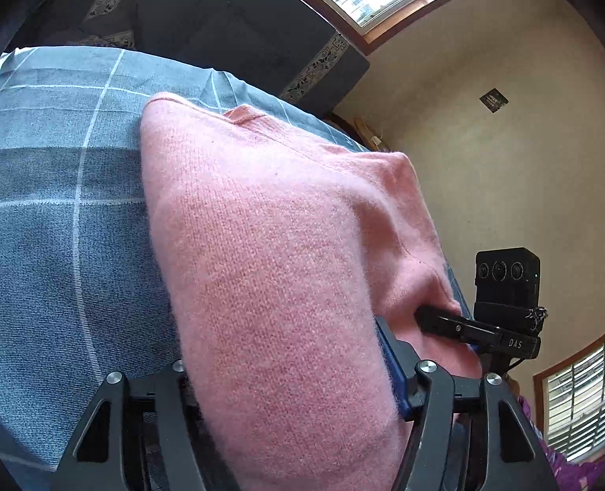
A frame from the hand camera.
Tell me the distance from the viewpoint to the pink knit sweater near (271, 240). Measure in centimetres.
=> about 8.5 cm
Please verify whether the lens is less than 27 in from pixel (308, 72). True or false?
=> false
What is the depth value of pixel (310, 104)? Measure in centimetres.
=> about 114.1 cm
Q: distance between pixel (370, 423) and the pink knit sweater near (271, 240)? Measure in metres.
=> about 0.072 m
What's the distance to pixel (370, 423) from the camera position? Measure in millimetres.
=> about 62 mm
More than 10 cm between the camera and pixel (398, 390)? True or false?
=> false
